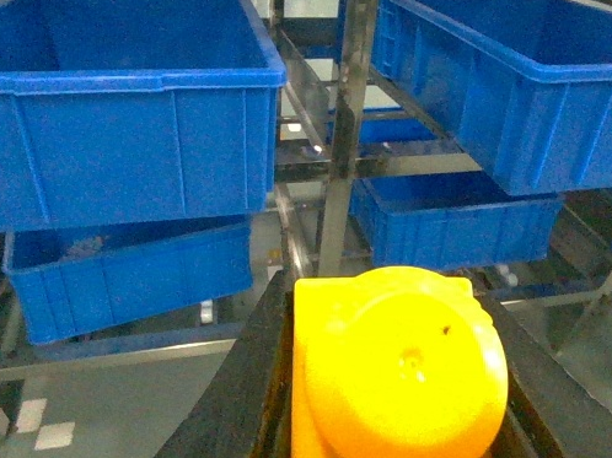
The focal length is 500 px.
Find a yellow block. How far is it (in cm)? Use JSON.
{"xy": [402, 365], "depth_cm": 6.5}
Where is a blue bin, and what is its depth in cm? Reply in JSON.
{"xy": [85, 107], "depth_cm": 45.2}
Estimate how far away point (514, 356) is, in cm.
7.2
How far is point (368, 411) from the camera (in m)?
0.064
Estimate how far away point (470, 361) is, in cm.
6.6
